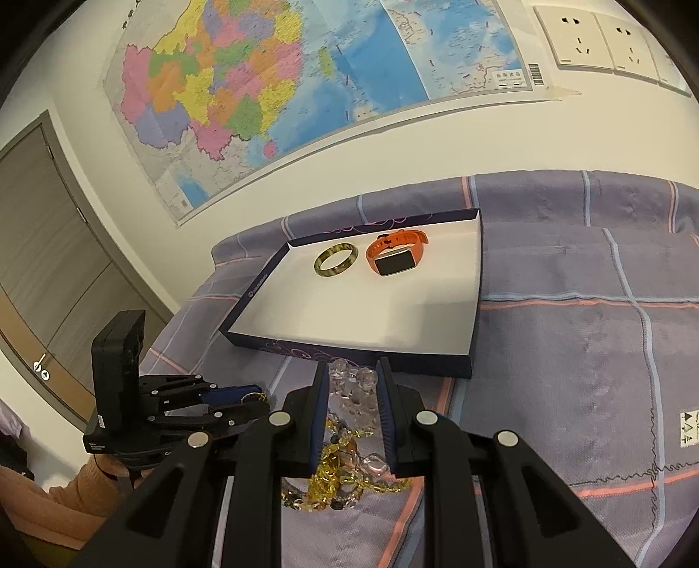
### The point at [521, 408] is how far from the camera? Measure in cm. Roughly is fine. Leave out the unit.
14

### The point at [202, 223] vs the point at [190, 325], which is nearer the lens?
point at [190, 325]

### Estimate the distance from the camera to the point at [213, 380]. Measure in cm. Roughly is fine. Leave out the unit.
30

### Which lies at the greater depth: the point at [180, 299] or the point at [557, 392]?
point at [180, 299]

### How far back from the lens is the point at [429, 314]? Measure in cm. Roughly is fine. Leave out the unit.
23

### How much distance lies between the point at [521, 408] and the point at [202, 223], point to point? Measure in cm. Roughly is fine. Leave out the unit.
79

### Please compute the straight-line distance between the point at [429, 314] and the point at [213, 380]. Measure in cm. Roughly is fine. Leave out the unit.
27

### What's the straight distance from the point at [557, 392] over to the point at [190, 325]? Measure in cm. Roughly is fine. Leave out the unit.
53

